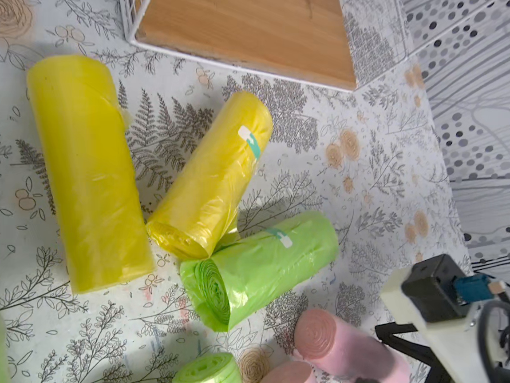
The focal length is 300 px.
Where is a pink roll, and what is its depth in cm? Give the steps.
Pixel: (336, 346)
Endpoints: (339, 379), (365, 332)
Size in pixels = sqrt((365 - 339)^2 + (379 - 332)^2) = 54 px
Real size: about 4.7 cm
Distance from the camera = focal length * real size / size in pixels = 300 * 4.7 / 54 = 26.1 cm
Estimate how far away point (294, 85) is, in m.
0.352
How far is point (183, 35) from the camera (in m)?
0.264
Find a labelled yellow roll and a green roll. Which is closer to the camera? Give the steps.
Labelled yellow roll: pixel (69, 83), depth: about 17.6 cm
Green roll: pixel (232, 283), depth: about 20.7 cm
Depths: 17.6 < 20.7
Closer to the camera: labelled yellow roll
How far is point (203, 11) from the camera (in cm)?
28.0
